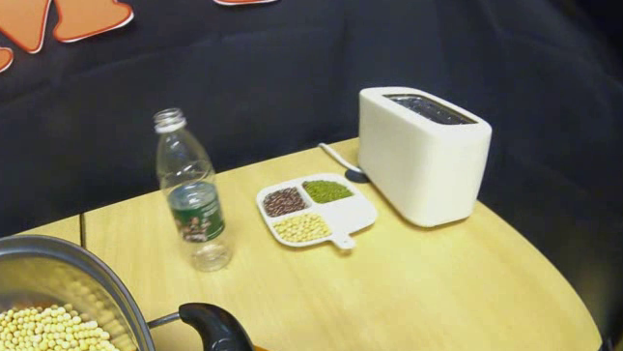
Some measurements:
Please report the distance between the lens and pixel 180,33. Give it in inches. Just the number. 18.9
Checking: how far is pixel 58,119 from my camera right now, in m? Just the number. 0.413
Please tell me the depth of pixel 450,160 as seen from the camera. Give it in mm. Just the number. 355
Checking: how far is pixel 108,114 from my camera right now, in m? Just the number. 0.469
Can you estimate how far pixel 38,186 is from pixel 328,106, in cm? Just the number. 66.2
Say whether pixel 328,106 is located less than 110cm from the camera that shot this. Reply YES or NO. YES
